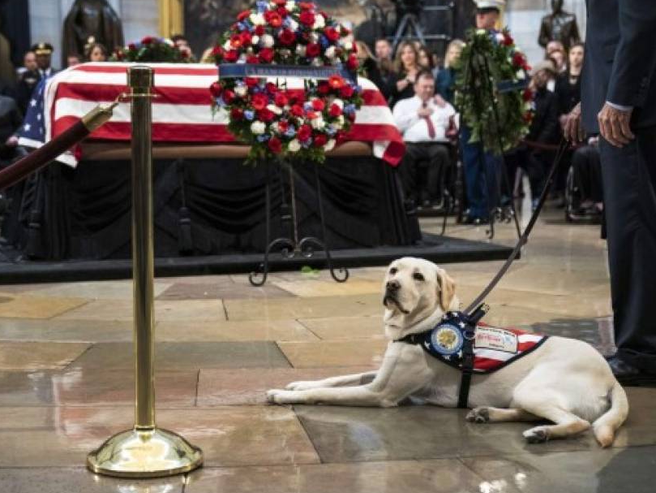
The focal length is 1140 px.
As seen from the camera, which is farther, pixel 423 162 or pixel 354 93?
pixel 423 162

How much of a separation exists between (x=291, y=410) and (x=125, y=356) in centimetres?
152

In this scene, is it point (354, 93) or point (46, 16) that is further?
point (46, 16)

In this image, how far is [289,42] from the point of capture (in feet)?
27.5

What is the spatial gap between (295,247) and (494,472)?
19.0ft

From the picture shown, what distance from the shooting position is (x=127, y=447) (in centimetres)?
364

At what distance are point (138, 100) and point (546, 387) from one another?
1.78 meters

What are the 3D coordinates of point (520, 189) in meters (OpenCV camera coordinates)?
(3.00, -0.88, 17.63)

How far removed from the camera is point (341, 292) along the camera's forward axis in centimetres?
804

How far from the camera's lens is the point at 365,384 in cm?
457

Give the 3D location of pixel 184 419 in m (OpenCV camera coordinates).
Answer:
(-0.54, 0.65, 4.29)

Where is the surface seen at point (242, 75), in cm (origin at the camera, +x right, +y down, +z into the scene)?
(-63, -125, 834)

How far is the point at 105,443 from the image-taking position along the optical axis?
3.70 meters

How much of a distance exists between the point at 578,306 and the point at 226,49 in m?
3.23

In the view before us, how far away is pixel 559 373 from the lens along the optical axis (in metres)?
4.18

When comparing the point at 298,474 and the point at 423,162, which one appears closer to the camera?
the point at 298,474

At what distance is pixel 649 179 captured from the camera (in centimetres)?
480

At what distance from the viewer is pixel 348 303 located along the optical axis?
7537 millimetres

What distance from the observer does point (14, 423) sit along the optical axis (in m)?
4.23

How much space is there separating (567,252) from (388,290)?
661 centimetres

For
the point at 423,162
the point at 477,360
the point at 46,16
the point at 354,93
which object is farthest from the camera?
the point at 46,16

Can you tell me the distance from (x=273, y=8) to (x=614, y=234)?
4.36 meters

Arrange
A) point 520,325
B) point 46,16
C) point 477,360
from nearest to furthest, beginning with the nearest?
1. point 477,360
2. point 520,325
3. point 46,16
